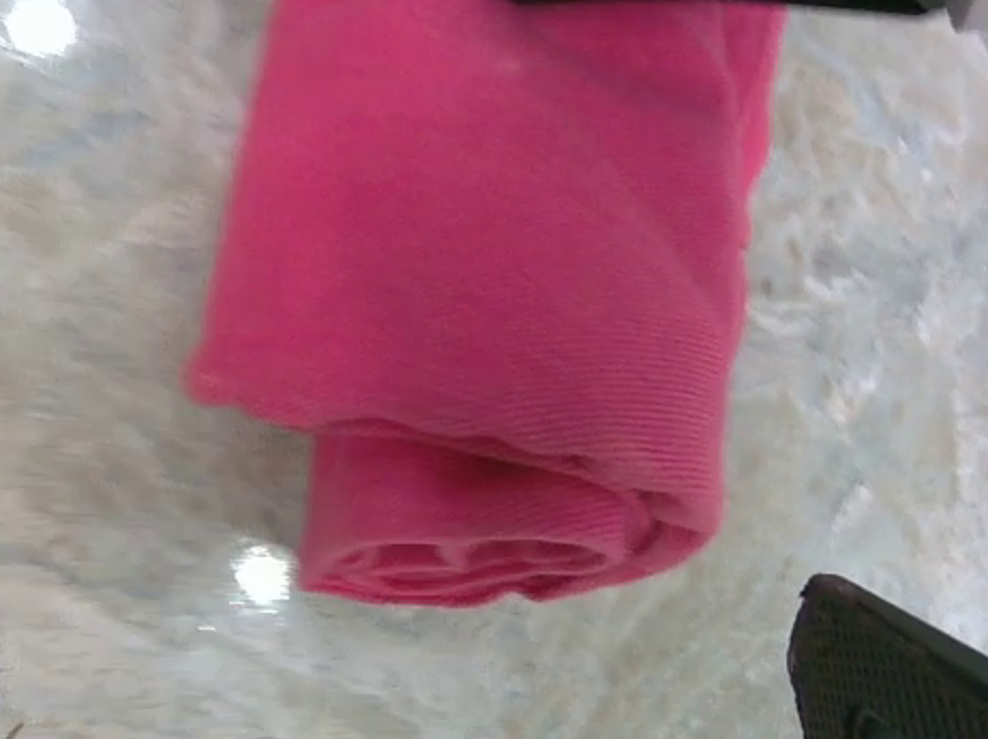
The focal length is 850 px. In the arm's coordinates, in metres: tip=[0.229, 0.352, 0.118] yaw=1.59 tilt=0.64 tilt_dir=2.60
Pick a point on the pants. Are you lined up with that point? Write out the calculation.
Pants: pixel (506, 275)
Where the gripper would land, going straight down: (214, 504)
Offset right in the image: about 0.036 m
Offset up in the image: about 0.046 m
Image right, in the arm's axes = (cos(yaw), sin(yaw)) = (cos(1.59), sin(1.59)) = (-0.019, 1.000)
Image up, in the arm's axes = (-sin(yaw), cos(yaw)) = (-1.000, -0.019)
Move = offset right * image right + offset up * image up = 0.036 * (-0.019, 1.000) + 0.046 * (-1.000, -0.019) = (-0.047, 0.035) m
Goal = tip + move = (0.229, 0.352) + (-0.047, 0.035) = (0.182, 0.387) m
Distance to move = sqrt((-0.047)^2 + 0.035^2) = 0.059 m
Lined up (within 0.02 m)? 0.059 >= 0.02, so no
